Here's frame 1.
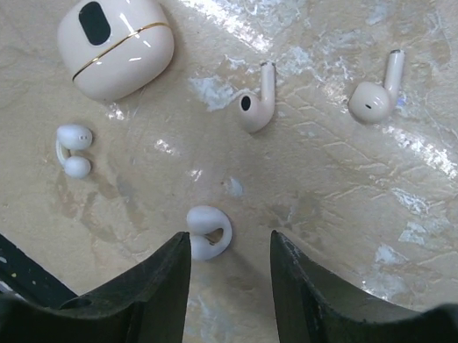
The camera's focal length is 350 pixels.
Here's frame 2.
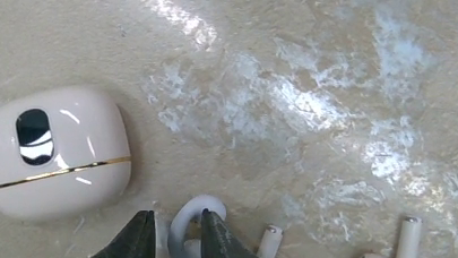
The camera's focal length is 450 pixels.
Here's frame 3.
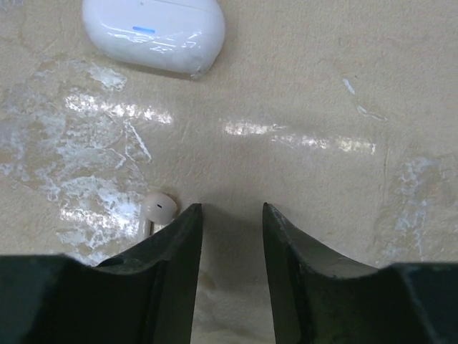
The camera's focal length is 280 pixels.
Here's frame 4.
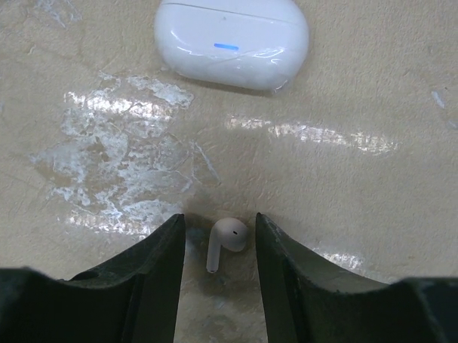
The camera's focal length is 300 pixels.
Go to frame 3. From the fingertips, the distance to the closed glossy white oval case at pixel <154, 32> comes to 9.2 centimeters.
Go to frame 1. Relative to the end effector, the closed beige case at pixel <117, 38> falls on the left.
